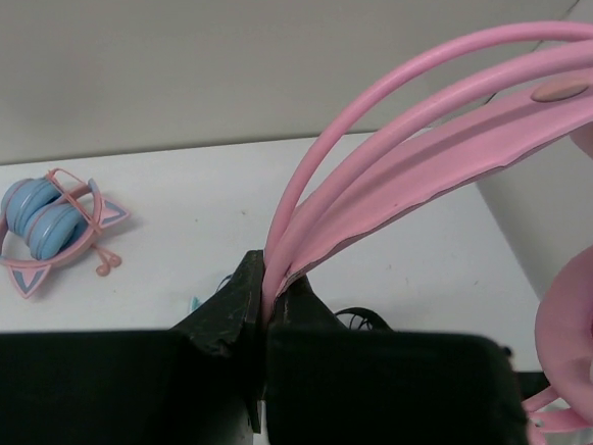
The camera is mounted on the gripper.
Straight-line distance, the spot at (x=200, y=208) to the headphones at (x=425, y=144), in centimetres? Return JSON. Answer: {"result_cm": 60.5}
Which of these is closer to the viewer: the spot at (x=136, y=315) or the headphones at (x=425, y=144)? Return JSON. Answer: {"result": "headphones at (x=425, y=144)"}
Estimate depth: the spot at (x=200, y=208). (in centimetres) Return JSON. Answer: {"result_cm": 67.5}
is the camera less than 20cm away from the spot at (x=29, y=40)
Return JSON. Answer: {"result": false}
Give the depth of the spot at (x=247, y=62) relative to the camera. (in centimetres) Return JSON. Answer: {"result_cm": 58.7}
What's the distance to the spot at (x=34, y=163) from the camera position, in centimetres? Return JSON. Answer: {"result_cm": 63.2}
